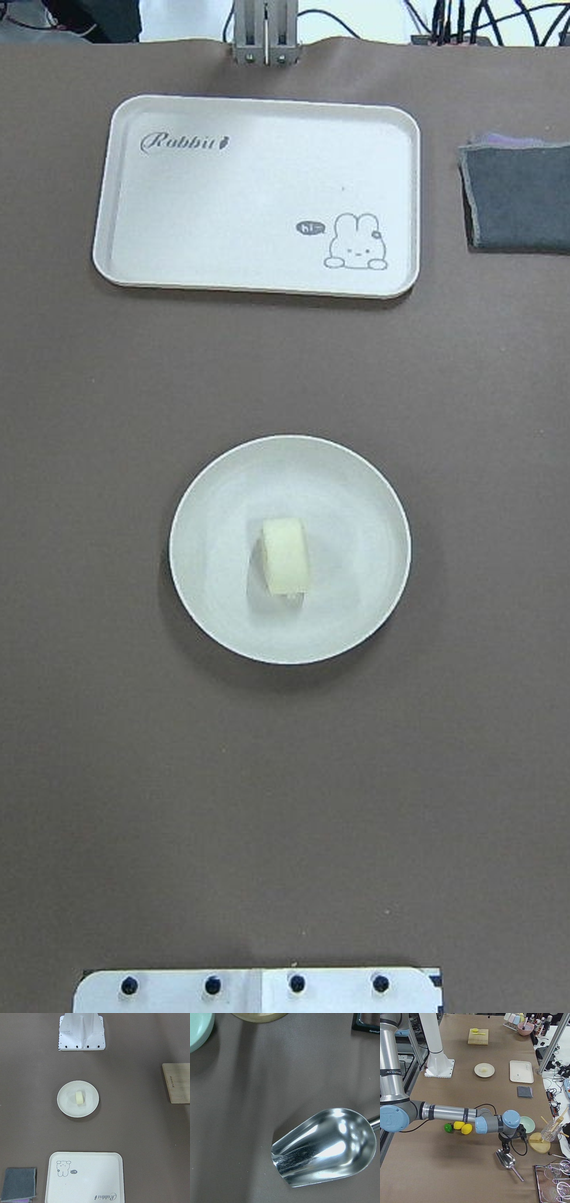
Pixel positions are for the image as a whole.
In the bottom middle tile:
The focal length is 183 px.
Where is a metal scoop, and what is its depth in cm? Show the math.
Pixel: (325, 1145)
Edge pixels: (330, 1108), (344, 1177)
Size in pixels = √((344 - 330)² + (1177 - 1108)²) = 70 px
True size ≈ 9.7 cm
Depth = focal length · true size / size in pixels = 183 · 9.7 / 70 = 25.4 cm
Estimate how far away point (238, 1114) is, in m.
0.290
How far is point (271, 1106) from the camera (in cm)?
28.9
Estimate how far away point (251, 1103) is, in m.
0.290
